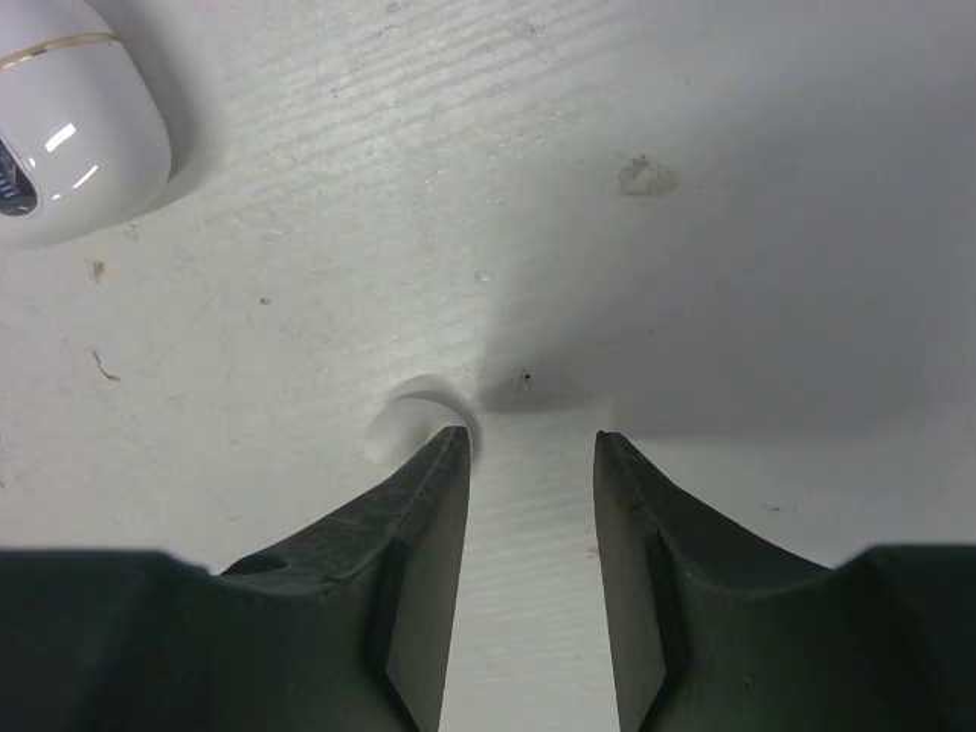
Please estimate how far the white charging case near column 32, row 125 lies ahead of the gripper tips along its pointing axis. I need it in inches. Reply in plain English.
1.1 inches in the pointing direction.
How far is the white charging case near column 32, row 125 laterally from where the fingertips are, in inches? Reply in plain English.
Roughly 3.6 inches to the left.
